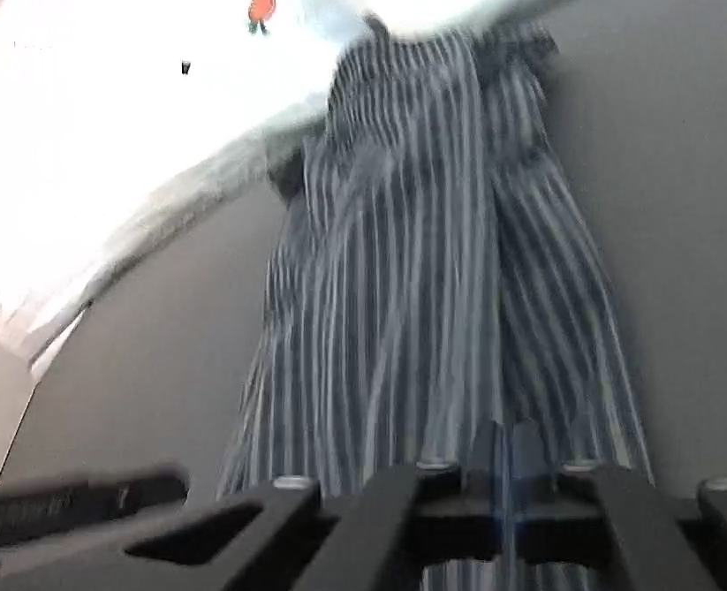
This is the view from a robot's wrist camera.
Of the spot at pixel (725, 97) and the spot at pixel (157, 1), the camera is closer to the spot at pixel (725, 97).
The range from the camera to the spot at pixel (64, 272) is one hundred centimetres.
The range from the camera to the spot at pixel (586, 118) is thirty-eight centimetres.
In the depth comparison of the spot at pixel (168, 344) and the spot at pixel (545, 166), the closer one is the spot at pixel (545, 166).
